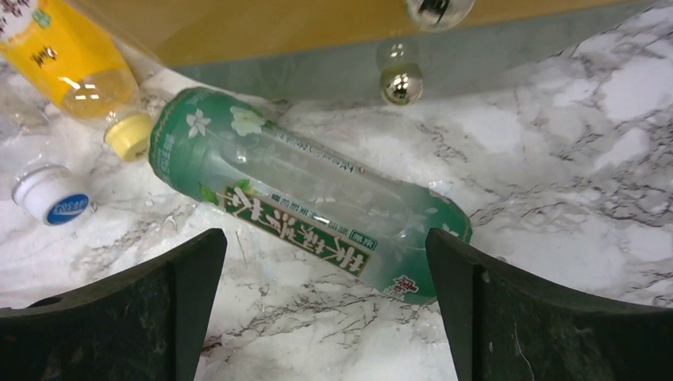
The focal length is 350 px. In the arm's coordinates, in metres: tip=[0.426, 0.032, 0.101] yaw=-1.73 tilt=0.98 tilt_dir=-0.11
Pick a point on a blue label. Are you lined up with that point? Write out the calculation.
Blue label: at (68, 208)
Spot straight below the gripper: (328, 234)
Error right in the image ~ -0.164 m
Error up in the image ~ 0.016 m
Image right, in the arm's axes = (cos(yaw), sin(yaw)) = (cos(-1.73), sin(-1.73)) = (-0.159, -0.987)
Image up, in the arm's axes = (-sin(yaw), cos(yaw)) = (0.987, -0.159)
Move = error right * image right + error up * image up = -0.164 * (-0.159, -0.987) + 0.016 * (0.987, -0.159) = (0.042, 0.159) m
Goal = tip + move = (0.426, 0.032) + (0.042, 0.159) = (0.468, 0.191) m
Distance to move = sqrt(0.042**2 + 0.159**2) = 0.164 m
Lined up (within 0.02 m)? 0.164 >= 0.02, so no
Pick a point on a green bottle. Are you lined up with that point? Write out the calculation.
Green bottle: at (356, 216)
Spot straight below the gripper: (328, 234)
Error right in the image ~ 0.014 m
Error up in the image ~ 0.009 m
Image right, in the arm's axes = (cos(yaw), sin(yaw)) = (cos(-1.73), sin(-1.73)) = (-0.159, -0.987)
Image up, in the arm's axes = (-sin(yaw), cos(yaw)) = (0.987, -0.159)
Move = error right * image right + error up * image up = 0.014 * (-0.159, -0.987) + 0.009 * (0.987, -0.159) = (0.007, -0.015) m
Goal = tip + move = (0.426, 0.032) + (0.007, -0.015) = (0.433, 0.017) m
Distance to move = sqrt(0.007**2 + (-0.015)**2) = 0.017 m
Lined up (within 0.02 m)? 0.017 < 0.02, so yes
